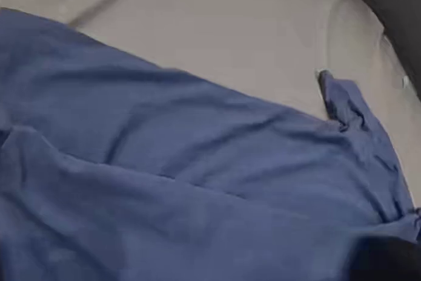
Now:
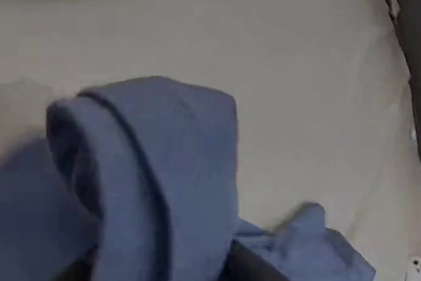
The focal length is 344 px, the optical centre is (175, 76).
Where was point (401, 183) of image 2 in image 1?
[408, 130]
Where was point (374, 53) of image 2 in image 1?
[338, 17]
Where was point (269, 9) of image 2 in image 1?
[214, 8]
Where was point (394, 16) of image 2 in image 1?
out of view
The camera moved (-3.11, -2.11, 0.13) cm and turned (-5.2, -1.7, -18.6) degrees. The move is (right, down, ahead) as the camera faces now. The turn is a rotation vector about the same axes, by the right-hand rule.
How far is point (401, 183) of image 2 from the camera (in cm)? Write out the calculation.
Same point in image 1: (408, 130)
Lens distortion: too large to triangulate
Depth by eye ≈ 69.8 cm
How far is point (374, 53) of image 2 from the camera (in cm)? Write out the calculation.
Same point in image 1: (338, 17)
Lens distortion: too large to triangulate
Depth by eye ≈ 82.3 cm
